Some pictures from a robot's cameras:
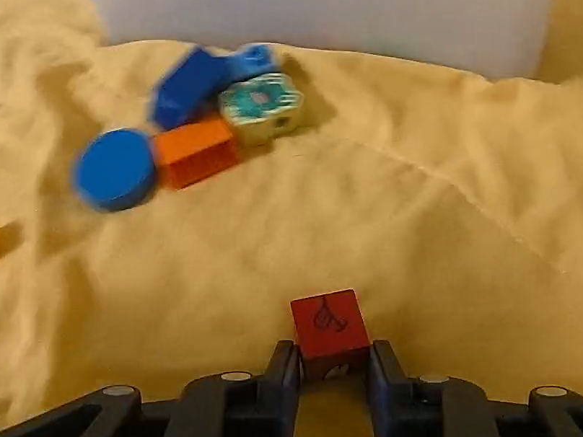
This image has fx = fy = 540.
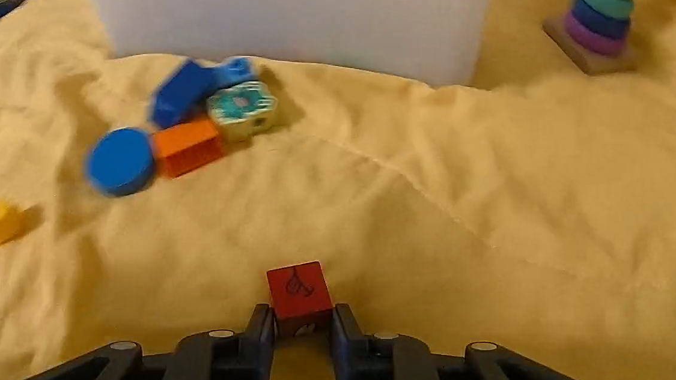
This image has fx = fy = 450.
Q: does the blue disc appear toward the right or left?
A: left
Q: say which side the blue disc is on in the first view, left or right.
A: left
